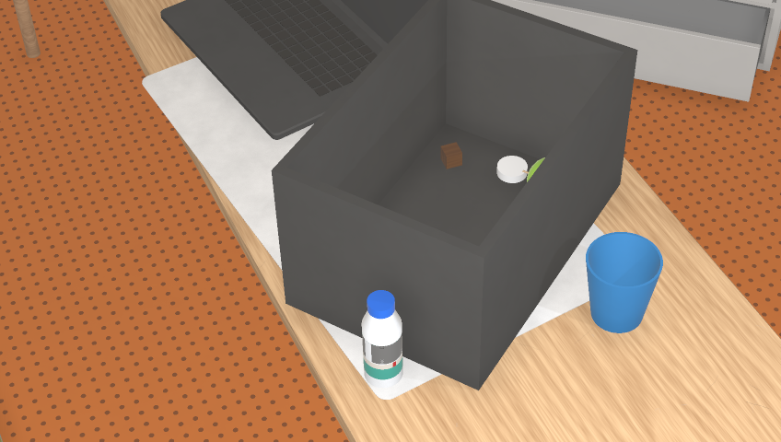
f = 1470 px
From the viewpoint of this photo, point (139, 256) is 264 cm away.
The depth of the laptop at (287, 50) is 205 cm.
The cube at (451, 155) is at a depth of 188 cm.
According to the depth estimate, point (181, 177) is 278 cm from the camera.
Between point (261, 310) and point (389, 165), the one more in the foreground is point (389, 165).
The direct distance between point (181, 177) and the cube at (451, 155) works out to 102 cm.
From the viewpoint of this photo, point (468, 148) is 192 cm away.
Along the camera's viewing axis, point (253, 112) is 197 cm out.
